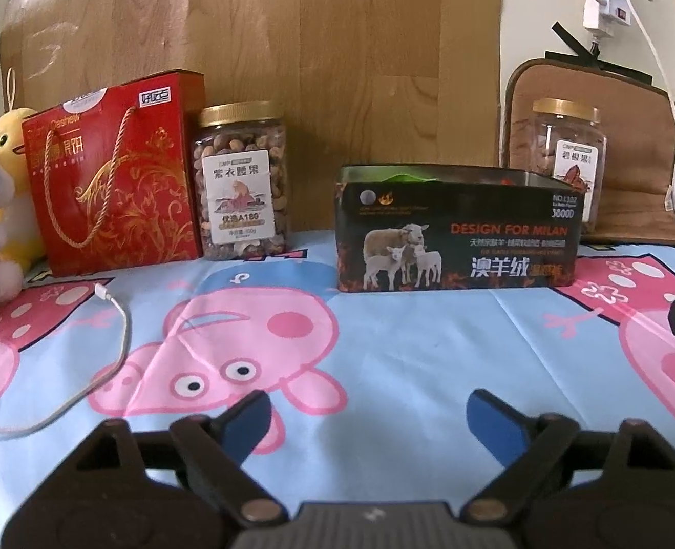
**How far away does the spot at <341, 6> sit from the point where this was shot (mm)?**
385 mm

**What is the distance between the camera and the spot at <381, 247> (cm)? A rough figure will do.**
27 cm

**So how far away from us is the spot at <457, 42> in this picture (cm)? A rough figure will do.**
41 cm

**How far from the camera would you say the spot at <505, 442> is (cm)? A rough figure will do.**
10 cm

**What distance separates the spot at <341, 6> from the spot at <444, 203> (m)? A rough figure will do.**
0.32 m

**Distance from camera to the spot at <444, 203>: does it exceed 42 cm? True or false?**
false

